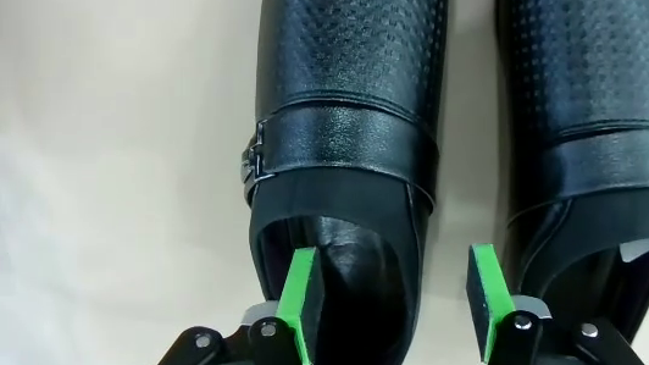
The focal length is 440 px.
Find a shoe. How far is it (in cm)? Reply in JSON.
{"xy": [342, 156], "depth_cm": 14.4}
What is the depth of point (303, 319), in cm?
10.5
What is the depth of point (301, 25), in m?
0.155
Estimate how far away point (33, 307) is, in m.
0.316
